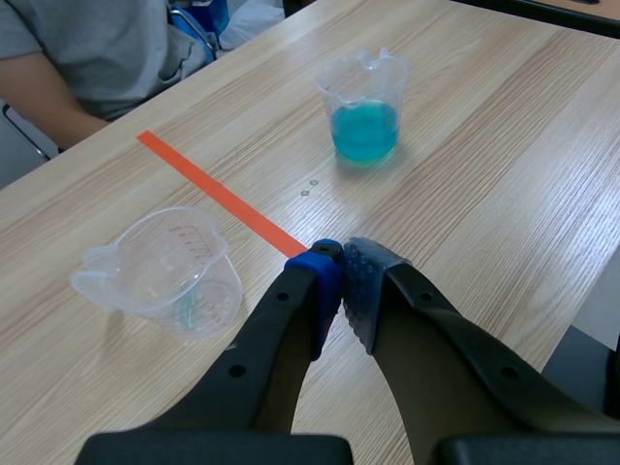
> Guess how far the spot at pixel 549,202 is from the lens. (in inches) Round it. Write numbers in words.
fifteen inches
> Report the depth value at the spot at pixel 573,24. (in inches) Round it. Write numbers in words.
twenty-three inches
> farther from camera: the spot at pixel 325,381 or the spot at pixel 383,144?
the spot at pixel 383,144
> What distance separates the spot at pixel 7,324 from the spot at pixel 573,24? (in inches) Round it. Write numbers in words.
thirty-three inches
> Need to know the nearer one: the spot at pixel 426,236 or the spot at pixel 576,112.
the spot at pixel 426,236
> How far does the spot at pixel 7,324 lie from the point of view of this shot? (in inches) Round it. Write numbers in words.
fourteen inches
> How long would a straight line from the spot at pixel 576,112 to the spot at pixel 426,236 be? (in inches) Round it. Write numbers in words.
ten inches
